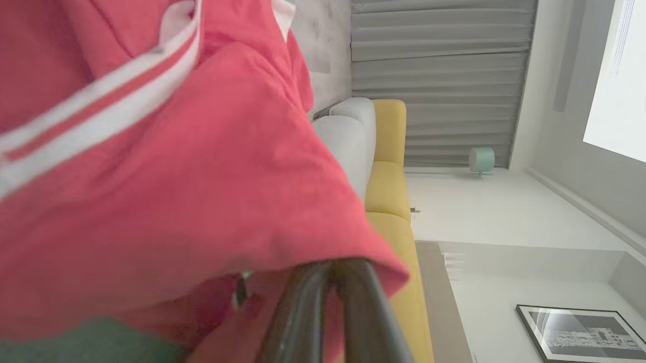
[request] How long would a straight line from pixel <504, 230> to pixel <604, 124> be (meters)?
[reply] 1.33 metres
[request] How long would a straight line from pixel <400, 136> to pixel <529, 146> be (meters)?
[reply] 1.76 metres
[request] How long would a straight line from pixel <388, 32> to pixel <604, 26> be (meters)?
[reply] 2.05 metres
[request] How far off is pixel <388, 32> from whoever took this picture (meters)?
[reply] 3.30 metres
